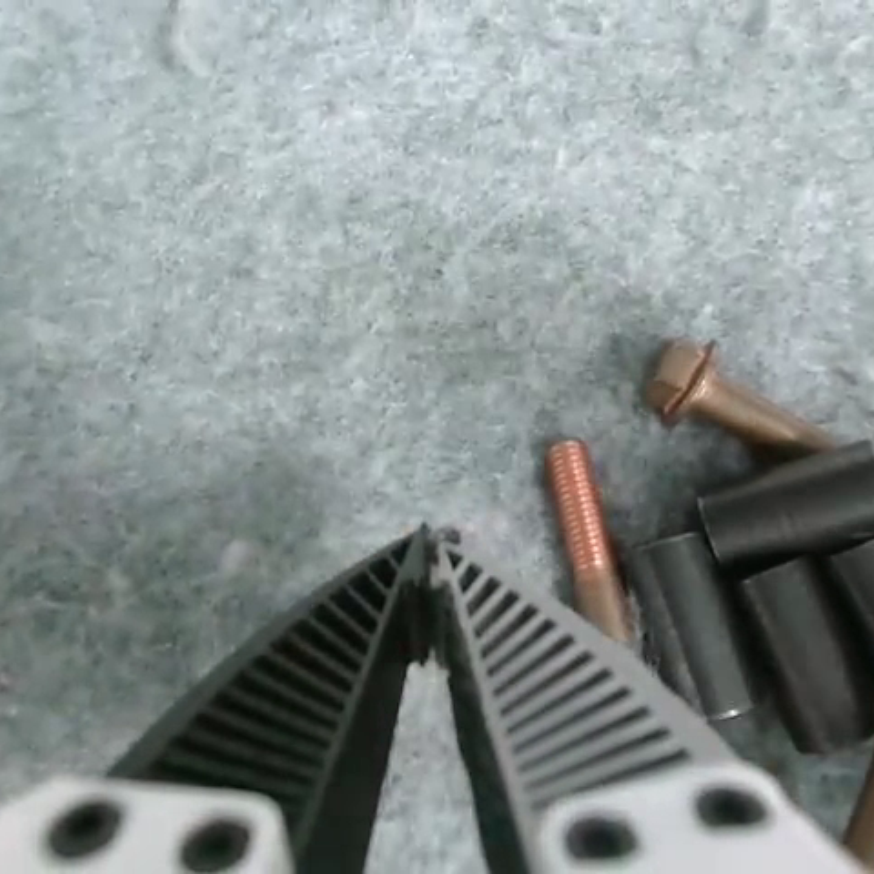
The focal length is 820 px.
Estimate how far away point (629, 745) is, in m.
0.083
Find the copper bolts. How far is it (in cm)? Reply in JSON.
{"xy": [587, 539], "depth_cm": 16.2}
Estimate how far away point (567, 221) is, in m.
0.190
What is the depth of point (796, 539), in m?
0.155
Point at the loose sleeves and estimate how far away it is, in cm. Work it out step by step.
Position in the image: (794, 503)
Edge pixels: (783, 464), (812, 553)
Apparent size = √((812 - 783)² + (553 - 464)²) = 94 px
Real size ≈ 1.7 cm
Depth = focal length × real size / apparent size = 820 × 1.7 / 94 = 14.8 cm
